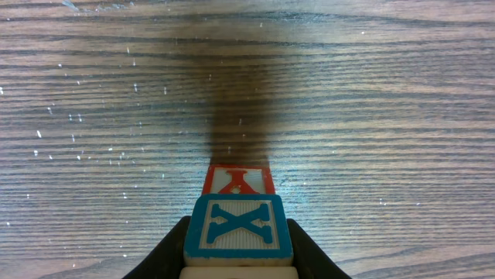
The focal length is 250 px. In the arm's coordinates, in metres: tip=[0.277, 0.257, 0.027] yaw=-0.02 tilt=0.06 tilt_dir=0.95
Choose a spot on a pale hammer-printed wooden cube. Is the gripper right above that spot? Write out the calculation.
Pale hammer-printed wooden cube: at (237, 236)
Spot straight below the gripper: (243, 181)
Gap right in the image ≈ -0.002 m
Gap up in the image ≈ 0.014 m (measured parallel to the ground, though from here the point appears below the landing spot)
Image right, in the arm's axes = (cos(yaw), sin(yaw)) = (cos(-0.02), sin(-0.02)) = (1.000, -0.020)
Image up, in the arm's axes = (-sin(yaw), cos(yaw)) = (0.020, 1.000)
Move = gap right × image right + gap up × image up = -0.002 × (1.000, -0.020) + 0.014 × (0.020, 1.000) = (-0.002, 0.014) m
New position = tip + move = (0.277, 0.257) + (-0.002, 0.014) = (0.275, 0.271) m
Distance to move = √((-0.002)² + 0.014²) = 0.014 m
Lined up (within 0.02 m)? 0.014 < 0.02, so yes
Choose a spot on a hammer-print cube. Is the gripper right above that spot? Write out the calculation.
Hammer-print cube: at (230, 178)
Spot straight below the gripper: (243, 181)
Gap right in the image ≈ -0.006 m
Gap up in the image ≈ 0.010 m
Image right, in the arm's axes = (cos(yaw), sin(yaw)) = (cos(-0.02), sin(-0.02)) = (1.000, -0.020)
Image up, in the arm's axes = (-sin(yaw), cos(yaw)) = (0.020, 1.000)
Move = gap right × image right + gap up × image up = -0.006 × (1.000, -0.020) + 0.010 × (0.020, 1.000) = (-0.006, 0.010) m
New position = tip + move = (0.277, 0.257) + (-0.006, 0.010) = (0.271, 0.267) m
Distance to move = √((-0.006)² + 0.010²) = 0.012 m
Lined up (within 0.02 m)? 0.012 < 0.02, so yes
